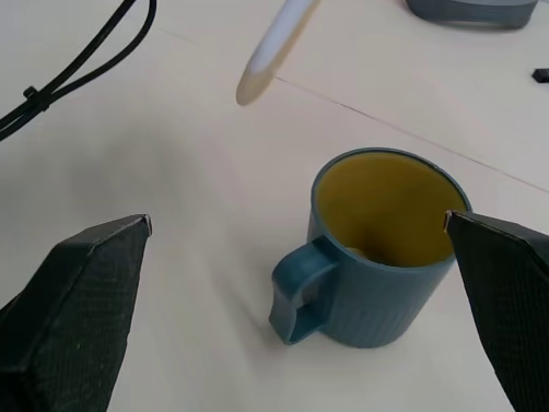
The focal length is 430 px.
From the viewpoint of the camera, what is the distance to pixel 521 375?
0.073 meters

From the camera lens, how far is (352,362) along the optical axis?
250 mm

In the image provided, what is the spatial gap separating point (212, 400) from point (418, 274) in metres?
0.133

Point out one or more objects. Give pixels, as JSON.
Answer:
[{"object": "mug", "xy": [381, 258]}]

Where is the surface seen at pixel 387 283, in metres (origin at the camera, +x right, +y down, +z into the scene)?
(0.051, 0.035, 0.196)

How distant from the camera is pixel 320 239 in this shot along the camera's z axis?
0.204 m

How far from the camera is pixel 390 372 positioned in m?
0.246

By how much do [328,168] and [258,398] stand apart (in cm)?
13.0

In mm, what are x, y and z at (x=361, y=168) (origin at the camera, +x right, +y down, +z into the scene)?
(47, -20, 234)

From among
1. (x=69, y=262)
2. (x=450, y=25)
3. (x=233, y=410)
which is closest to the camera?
(x=69, y=262)

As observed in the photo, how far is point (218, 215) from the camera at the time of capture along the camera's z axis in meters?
0.321

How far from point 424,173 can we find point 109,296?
0.187 metres

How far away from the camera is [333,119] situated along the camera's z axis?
15.70 inches

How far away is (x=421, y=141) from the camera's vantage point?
0.382m

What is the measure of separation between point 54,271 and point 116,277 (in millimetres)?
15

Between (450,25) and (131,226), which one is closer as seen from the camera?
(131,226)

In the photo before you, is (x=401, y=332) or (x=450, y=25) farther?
(x=450, y=25)

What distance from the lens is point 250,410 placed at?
23.5 centimetres
